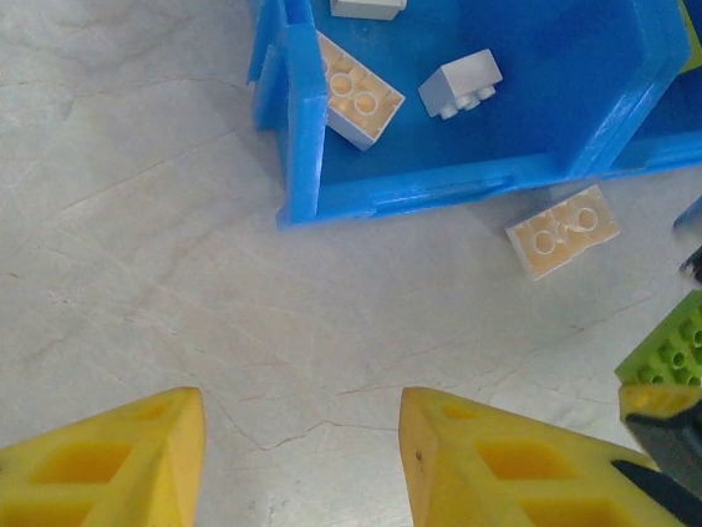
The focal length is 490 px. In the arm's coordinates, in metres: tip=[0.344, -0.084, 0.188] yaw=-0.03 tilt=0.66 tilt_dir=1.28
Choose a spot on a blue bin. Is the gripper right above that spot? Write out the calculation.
Blue bin: pixel (574, 10)
Going straight down, the gripper lands at: (235, 353)
Error right in the image ≈ 0.141 m
Error up in the image ≈ 0.153 m
Image right, in the arm's axes = (cos(yaw), sin(yaw)) = (cos(-0.03), sin(-0.03)) = (1.000, -0.030)
Image up, in the arm's axes = (-sin(yaw), cos(yaw)) = (0.030, 1.000)
Move = error right × image right + error up × image up = 0.141 × (1.000, -0.030) + 0.153 × (0.030, 1.000) = (0.146, 0.149) m
New position = tip + move = (0.344, -0.084) + (0.146, 0.149) = (0.490, 0.065) m
Length of the move = √(0.146² + 0.149²) = 0.209 m
Lined up (within 0.02 m)? 0.209 ≥ 0.02, so no
